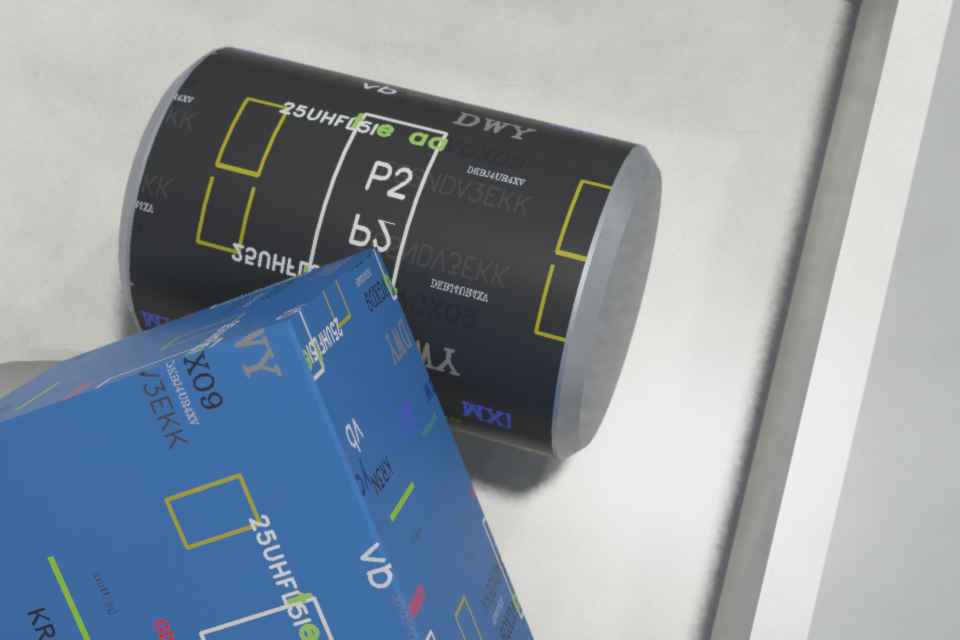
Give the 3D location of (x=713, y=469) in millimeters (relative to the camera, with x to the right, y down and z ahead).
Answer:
(61, 39, 436)

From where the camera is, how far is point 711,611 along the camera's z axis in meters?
0.430

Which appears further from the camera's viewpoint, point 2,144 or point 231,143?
point 2,144

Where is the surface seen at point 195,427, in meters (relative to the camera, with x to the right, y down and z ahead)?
(-0.050, 0.019, 0.292)

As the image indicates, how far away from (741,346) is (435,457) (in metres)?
0.131

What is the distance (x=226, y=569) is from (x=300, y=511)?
0.060ft

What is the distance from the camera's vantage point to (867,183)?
0.374 m

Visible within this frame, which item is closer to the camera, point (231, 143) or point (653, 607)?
point (231, 143)

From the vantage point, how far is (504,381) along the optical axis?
0.352 metres

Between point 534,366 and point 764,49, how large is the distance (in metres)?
0.151

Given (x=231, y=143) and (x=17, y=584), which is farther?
(x=231, y=143)

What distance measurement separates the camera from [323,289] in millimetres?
309

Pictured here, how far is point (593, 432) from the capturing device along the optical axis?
386 mm

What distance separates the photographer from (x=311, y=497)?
29.2 cm

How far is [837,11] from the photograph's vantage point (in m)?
0.456

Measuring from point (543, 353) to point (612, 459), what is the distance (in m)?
0.098

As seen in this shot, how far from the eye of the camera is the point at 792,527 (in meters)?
0.362
